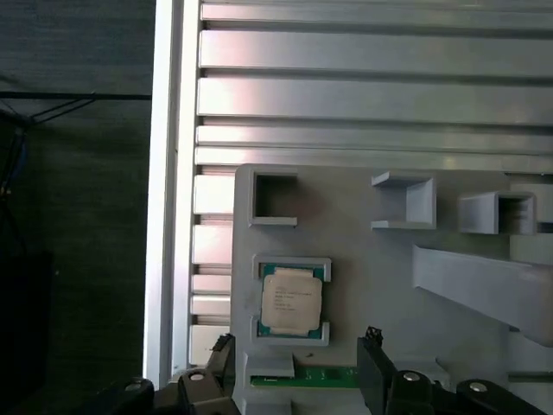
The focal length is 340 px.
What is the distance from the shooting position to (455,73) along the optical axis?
0.276 m

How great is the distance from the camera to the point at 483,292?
18.0 centimetres

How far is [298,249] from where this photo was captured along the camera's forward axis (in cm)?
26.6

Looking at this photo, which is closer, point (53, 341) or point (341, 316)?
point (341, 316)

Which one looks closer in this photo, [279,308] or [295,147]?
[279,308]

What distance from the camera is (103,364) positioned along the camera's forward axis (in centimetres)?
110.0

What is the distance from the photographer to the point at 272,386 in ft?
0.779

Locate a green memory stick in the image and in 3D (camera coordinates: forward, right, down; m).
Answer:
(325, 376), at (0.248, 0.036, 0.120)

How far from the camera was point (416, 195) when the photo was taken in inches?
9.79

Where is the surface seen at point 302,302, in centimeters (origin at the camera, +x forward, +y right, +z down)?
(24.9, 2.0, 6.5)

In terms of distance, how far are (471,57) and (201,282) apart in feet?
0.934

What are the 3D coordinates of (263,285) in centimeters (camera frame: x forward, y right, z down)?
(25.6, -0.9, 5.5)

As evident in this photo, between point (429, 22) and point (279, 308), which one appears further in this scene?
point (429, 22)

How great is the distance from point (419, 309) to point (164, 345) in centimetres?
20.3

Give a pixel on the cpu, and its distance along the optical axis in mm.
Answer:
(291, 300), 249 mm

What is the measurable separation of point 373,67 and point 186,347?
0.271 metres

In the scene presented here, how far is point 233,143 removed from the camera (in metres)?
0.277

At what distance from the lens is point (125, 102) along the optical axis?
44.55 inches

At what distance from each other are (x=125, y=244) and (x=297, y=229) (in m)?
0.988
